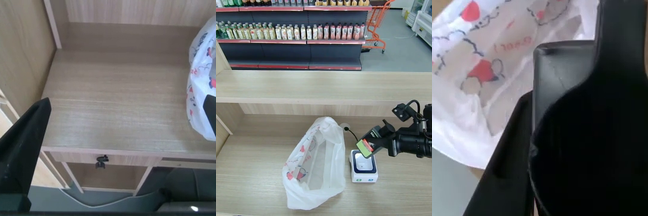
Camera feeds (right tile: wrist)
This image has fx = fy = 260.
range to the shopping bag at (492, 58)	40.9 centimeters
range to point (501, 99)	40.7 centimeters
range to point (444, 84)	37.8 centimeters
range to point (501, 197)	7.6 centimeters
